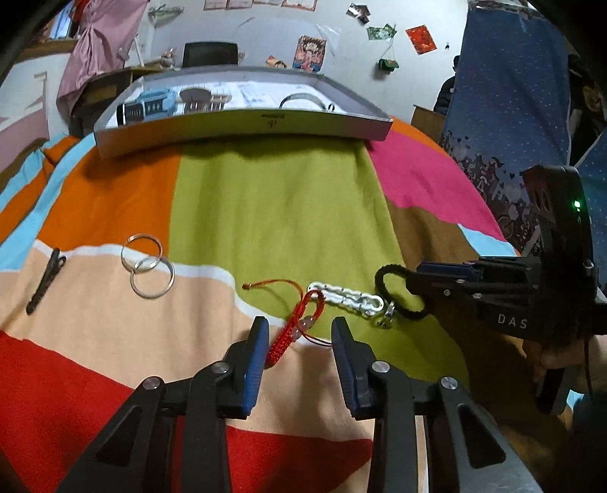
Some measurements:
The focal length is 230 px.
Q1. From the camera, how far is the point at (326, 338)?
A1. The depth is 139 mm.

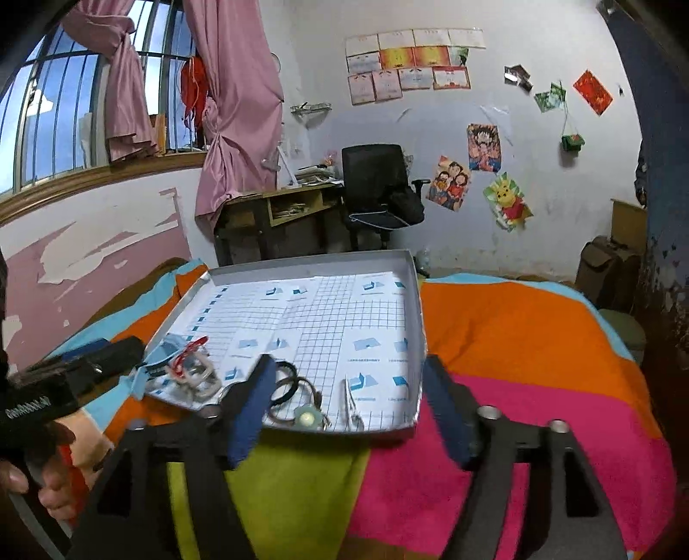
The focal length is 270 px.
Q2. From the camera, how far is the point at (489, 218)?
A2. The depth is 1727 mm.

